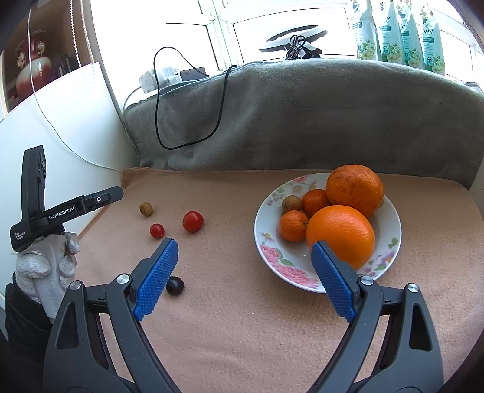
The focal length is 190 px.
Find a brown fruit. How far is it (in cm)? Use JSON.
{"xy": [291, 202], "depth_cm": 22.4}
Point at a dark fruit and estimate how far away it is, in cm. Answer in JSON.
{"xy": [175, 285], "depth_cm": 19.1}
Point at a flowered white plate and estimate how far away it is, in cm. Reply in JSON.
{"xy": [288, 258], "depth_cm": 18.6}
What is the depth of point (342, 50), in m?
0.637
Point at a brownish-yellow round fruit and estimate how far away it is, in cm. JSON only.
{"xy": [353, 186], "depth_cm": 16.5}
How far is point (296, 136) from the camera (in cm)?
26.0
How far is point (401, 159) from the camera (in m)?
0.213
